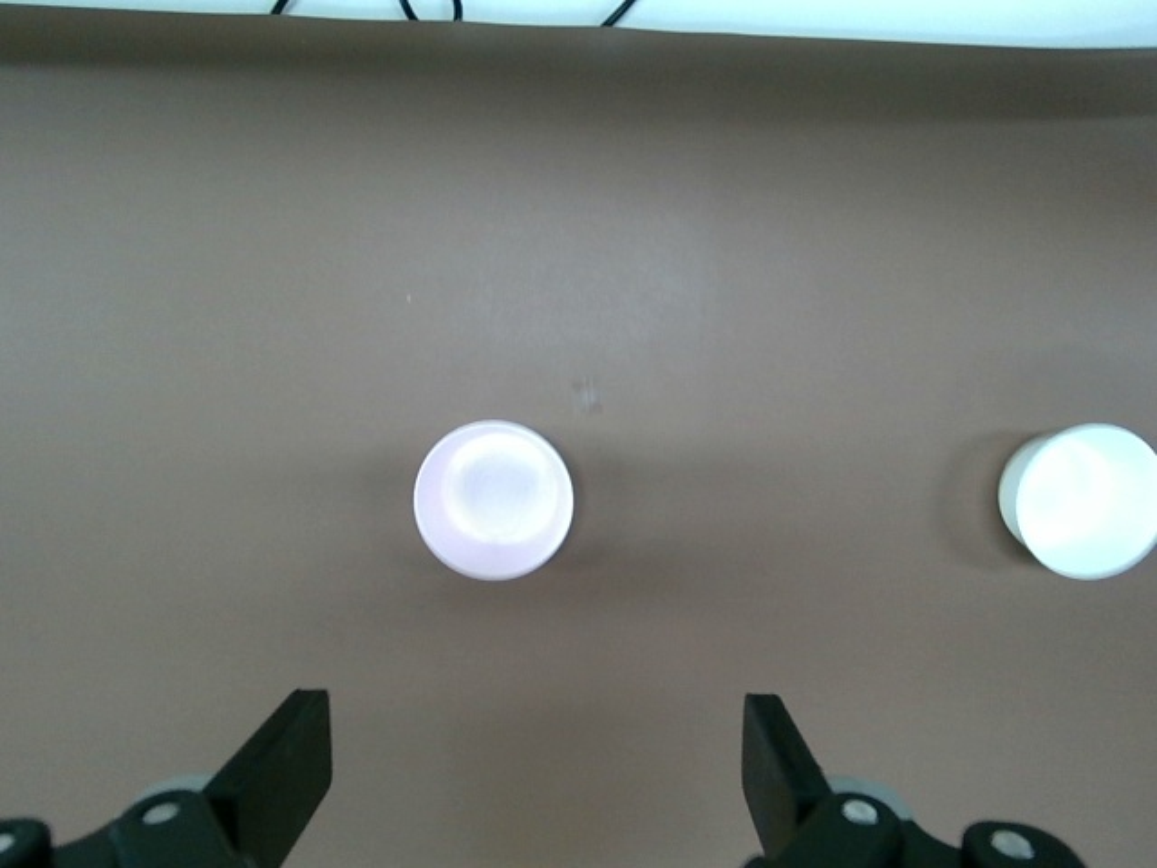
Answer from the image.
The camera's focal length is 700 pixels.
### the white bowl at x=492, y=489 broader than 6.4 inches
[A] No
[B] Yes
[A]

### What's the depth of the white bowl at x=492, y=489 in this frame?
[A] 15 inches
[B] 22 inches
[B]

